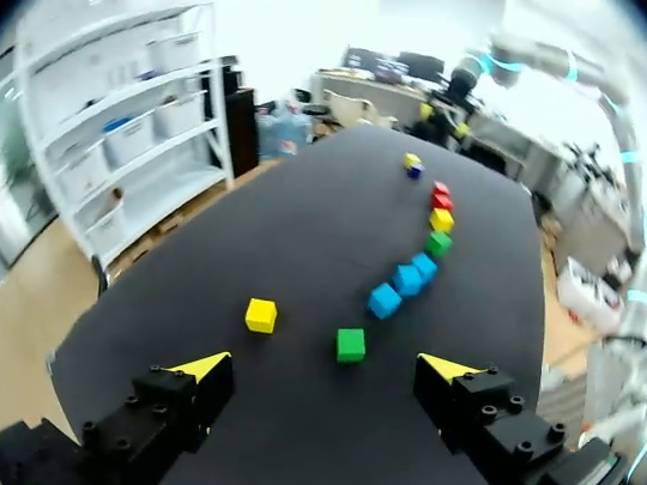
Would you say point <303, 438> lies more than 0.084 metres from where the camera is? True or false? true
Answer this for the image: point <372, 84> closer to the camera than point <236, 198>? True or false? false
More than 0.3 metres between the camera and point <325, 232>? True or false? true
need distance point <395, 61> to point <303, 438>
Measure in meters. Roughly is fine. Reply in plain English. The actual distance between point <395, 61> and point <303, 438> is close to 3.18 metres.
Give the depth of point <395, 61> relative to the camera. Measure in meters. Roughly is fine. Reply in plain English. From the viewpoint of this photo, point <395, 61> is 2.25 metres away.
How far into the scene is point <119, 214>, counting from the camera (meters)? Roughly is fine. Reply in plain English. By my estimate, point <119, 214> is 1.11 metres from the camera.
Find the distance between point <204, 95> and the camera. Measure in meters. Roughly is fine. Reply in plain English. Point <204, 95> lies at roughly 1.42 metres from the camera.
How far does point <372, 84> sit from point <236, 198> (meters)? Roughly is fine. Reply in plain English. As the crow flies, point <236, 198> to point <372, 84> is 2.59 metres.
